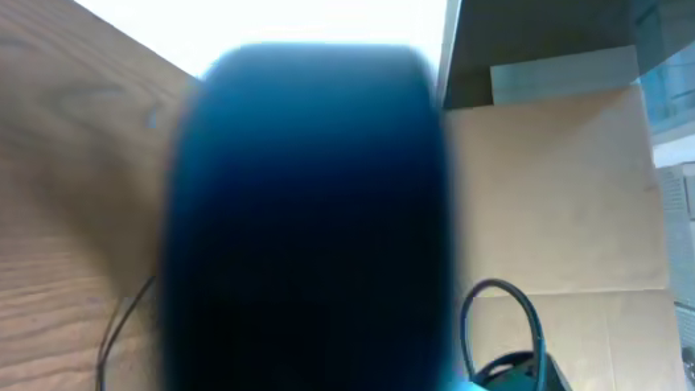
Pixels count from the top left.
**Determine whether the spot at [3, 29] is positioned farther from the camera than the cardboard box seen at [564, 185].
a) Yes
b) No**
b

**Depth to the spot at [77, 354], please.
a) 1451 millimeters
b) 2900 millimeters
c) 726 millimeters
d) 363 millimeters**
d

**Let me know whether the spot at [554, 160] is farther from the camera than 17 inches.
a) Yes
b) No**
a

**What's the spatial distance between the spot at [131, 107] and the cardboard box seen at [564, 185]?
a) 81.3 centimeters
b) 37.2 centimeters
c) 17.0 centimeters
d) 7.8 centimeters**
a

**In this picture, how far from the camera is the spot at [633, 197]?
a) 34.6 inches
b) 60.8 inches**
a

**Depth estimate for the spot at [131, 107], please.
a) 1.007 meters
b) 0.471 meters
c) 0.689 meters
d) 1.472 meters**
b

